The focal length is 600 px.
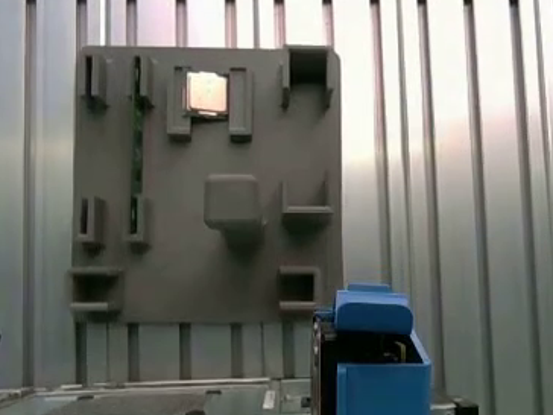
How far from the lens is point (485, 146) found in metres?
0.49

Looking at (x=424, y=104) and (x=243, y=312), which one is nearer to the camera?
(x=243, y=312)

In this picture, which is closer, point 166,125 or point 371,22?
point 166,125

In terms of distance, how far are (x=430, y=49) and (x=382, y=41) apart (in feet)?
0.13

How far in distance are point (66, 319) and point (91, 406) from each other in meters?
0.13

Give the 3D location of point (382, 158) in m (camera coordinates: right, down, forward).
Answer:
(0.086, -0.039, 0.487)

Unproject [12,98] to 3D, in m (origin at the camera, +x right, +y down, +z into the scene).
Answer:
(-0.205, -0.084, 0.496)

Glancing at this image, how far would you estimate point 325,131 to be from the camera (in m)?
0.48

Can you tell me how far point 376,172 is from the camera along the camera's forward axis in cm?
48.5

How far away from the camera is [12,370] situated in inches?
18.04

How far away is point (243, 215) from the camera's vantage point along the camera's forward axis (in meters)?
0.33

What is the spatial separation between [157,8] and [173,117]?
0.322 ft

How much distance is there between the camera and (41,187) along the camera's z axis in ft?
1.58

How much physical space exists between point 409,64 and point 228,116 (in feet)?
0.51

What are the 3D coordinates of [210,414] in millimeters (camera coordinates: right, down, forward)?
(-34, 106, 304)

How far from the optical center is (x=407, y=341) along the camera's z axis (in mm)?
132

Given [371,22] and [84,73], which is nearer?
[84,73]

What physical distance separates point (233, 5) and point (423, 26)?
15.8cm

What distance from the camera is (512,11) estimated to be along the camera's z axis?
51.4 cm

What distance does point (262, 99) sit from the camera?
488mm

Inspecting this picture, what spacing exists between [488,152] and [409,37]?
11.6 cm
